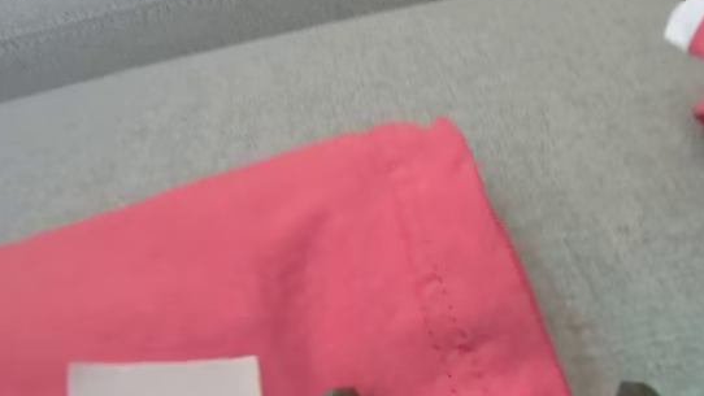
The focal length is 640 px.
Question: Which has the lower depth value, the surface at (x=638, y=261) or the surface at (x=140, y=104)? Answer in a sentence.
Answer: The surface at (x=638, y=261) is closer to the camera.

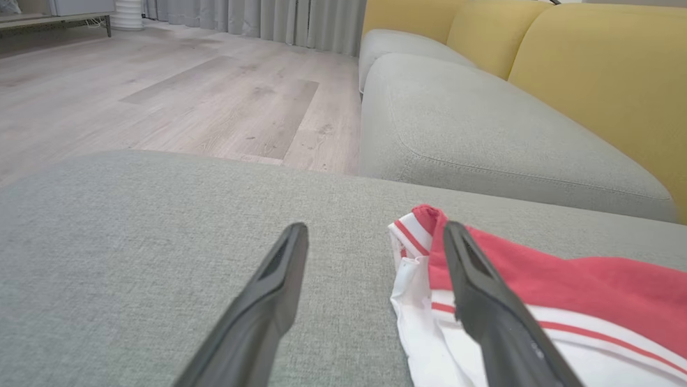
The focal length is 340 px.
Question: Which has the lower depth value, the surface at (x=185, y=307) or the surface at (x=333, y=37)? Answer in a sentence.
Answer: The surface at (x=185, y=307) is closer to the camera.

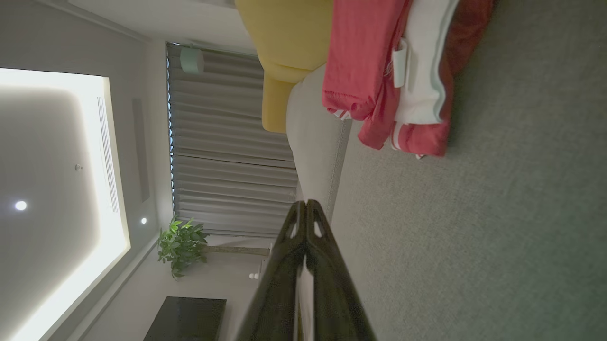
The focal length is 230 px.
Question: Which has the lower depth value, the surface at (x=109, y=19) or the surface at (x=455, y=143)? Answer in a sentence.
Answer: The surface at (x=455, y=143) is closer to the camera.

